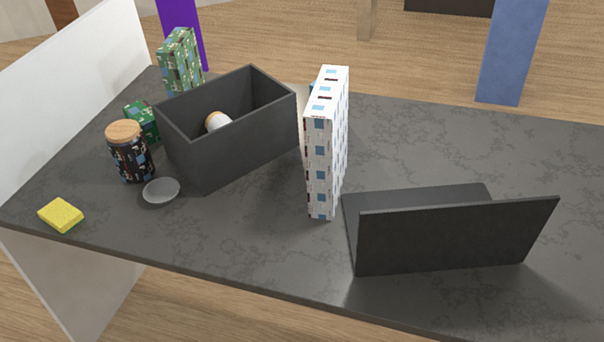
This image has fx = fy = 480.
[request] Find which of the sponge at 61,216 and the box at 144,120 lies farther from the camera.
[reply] box
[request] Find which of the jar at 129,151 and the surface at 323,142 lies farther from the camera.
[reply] jar at 129,151
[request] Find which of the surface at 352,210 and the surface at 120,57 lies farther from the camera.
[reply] surface at 120,57
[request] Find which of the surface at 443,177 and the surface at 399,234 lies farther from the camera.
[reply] surface at 443,177
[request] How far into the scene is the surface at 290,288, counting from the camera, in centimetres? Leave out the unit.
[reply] 98.1
